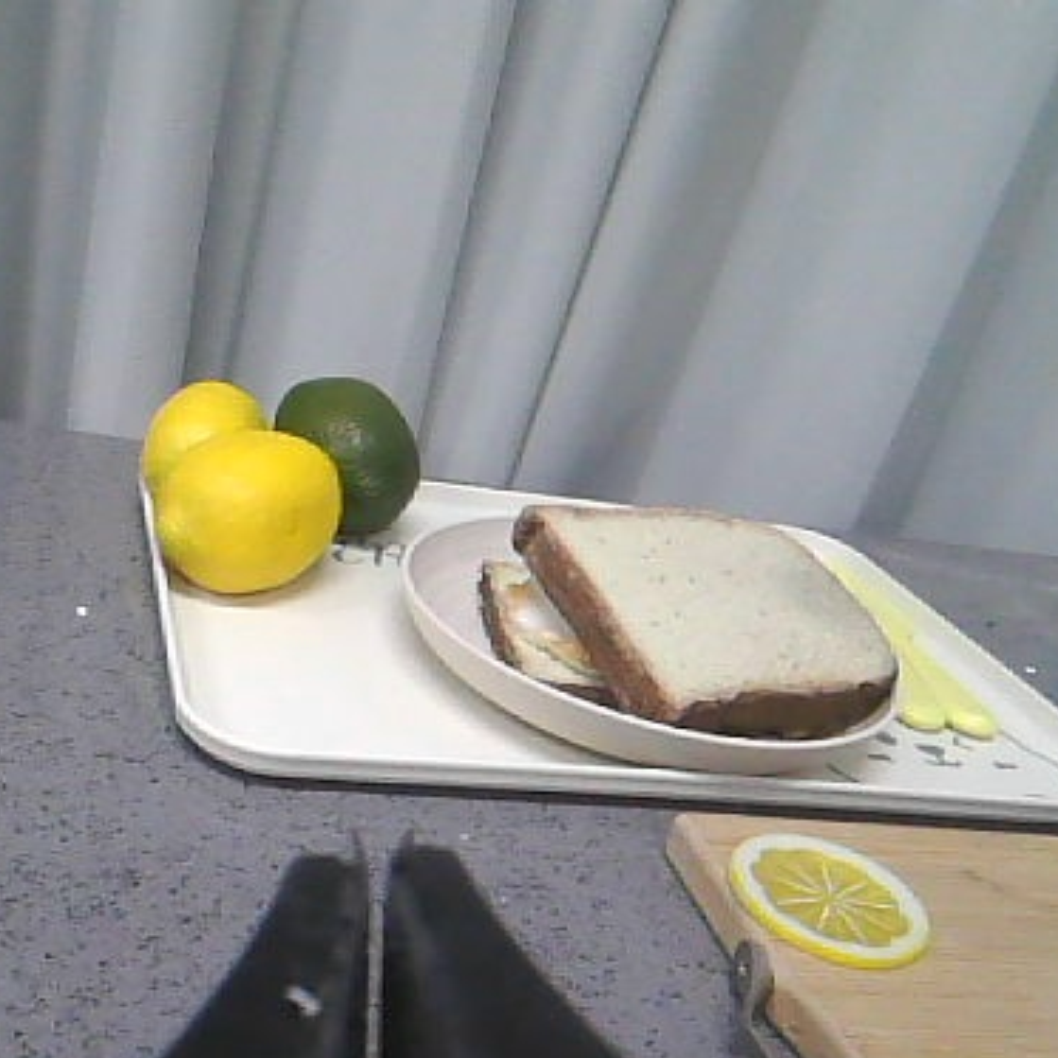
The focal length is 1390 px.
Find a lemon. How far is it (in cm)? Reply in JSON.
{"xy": [251, 497], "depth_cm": 53.2}
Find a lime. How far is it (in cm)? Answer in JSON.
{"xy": [347, 418], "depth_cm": 61.0}
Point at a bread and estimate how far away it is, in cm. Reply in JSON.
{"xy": [713, 622], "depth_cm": 51.4}
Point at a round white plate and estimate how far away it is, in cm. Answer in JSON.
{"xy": [441, 568], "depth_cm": 60.8}
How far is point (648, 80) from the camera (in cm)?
68.8
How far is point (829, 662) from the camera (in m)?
0.521
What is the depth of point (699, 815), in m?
0.450
